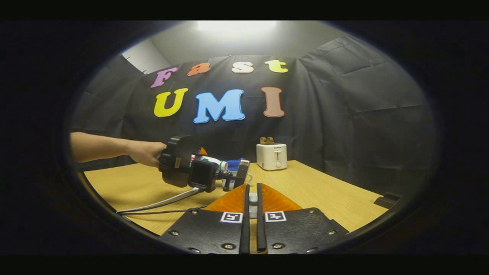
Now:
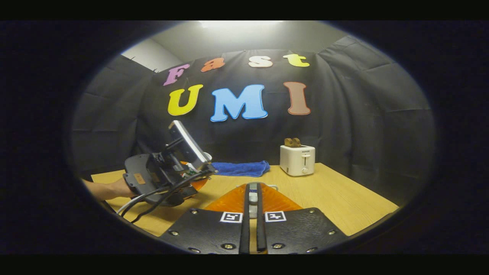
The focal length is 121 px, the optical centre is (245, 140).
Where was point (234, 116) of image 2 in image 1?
[215, 118]
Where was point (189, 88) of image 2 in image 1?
[175, 91]
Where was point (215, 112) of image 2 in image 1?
[198, 114]
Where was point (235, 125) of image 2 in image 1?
[216, 126]
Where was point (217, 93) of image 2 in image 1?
[200, 96]
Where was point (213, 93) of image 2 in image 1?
[197, 96]
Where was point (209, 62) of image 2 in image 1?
[196, 67]
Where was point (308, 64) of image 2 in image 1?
[287, 70]
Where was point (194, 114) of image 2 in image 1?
[178, 116]
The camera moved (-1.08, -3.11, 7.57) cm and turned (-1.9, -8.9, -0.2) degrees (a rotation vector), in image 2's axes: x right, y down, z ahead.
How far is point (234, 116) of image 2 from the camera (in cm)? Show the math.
Match in image 1: (215, 118)
Lens distortion: small
Without the rotation = (215, 118) rotated by (1.9, 8.9, 0.2) degrees = (234, 114)
Shift in y = 114 - 116 = -2 px, too small to triangulate
Estimated depth: about 73.4 cm
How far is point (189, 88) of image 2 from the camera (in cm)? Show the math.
Match in image 1: (175, 91)
Lens distortion: too large to triangulate
Estimated depth: about 82.4 cm
